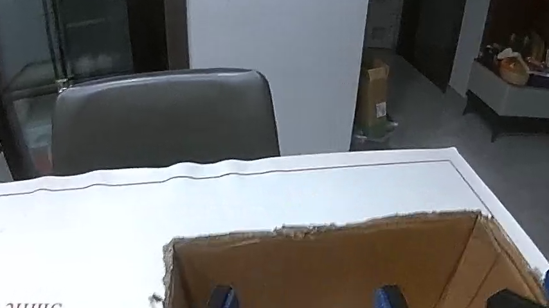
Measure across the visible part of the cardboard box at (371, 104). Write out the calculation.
Actual size ≈ 29.5 cm
Edges: (370, 133), (373, 58)
Size in the image = sqrt((373 - 370)^2 + (133 - 58)^2) = 75 px
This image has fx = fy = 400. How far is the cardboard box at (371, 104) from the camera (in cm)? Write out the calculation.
Distance = focal length * actual size / size in the image = 400 * 29.5 / 75 = 157.3 cm
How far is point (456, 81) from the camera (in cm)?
257.3
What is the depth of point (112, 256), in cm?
41.9
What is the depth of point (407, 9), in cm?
312.2
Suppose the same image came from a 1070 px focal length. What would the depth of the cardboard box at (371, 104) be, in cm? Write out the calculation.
Distance = focal length * actual size / size in the image = 1070 * 29.5 / 75 = 420.9 cm
